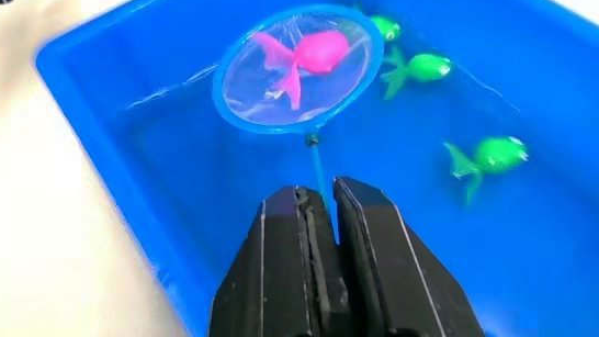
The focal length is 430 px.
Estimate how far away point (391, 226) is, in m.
0.070
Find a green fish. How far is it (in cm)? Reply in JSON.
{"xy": [500, 154], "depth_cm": 19.5}
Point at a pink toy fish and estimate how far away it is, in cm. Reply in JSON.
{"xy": [319, 52], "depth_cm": 18.9}
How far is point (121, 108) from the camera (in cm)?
23.9
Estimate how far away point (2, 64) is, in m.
0.315
